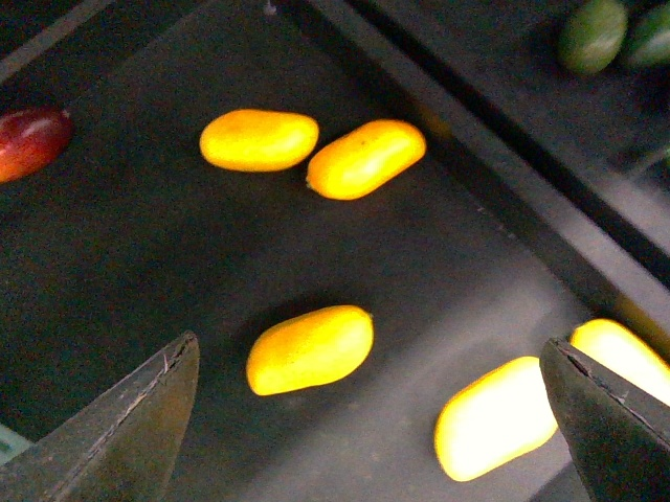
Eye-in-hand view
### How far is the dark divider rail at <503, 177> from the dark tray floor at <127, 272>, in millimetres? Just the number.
371

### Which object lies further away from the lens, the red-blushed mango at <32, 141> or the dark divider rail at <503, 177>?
red-blushed mango

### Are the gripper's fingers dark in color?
Yes, the gripper's fingers are dark.

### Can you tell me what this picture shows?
Several oblong yellow, mango-like fruits lie on a dark surface between gripper fingers, with a reddish one at the left edge and green ones at the top right beyond a dark divider.

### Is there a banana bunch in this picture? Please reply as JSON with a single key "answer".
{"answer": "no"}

